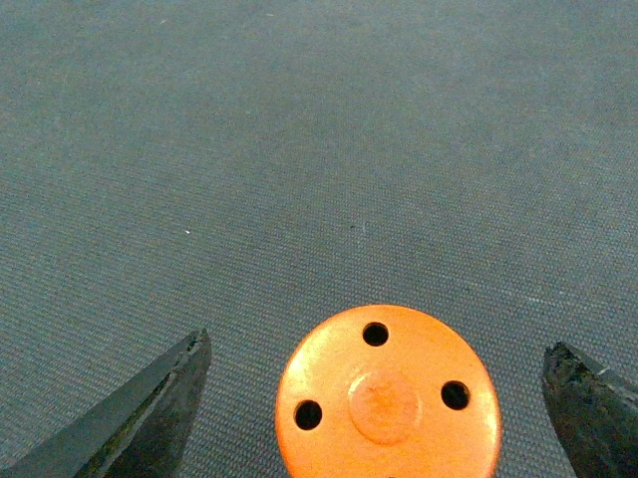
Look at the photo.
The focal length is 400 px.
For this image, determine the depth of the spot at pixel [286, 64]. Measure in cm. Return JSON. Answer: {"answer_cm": 32.6}
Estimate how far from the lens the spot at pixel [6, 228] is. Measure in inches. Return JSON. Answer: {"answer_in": 9.2}
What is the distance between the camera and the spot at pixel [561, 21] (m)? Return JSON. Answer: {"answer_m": 0.343}
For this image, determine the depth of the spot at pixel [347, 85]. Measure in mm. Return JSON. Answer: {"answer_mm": 301}
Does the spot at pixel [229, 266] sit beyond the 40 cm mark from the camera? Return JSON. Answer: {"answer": false}
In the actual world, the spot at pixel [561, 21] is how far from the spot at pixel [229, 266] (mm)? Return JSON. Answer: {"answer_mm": 357}
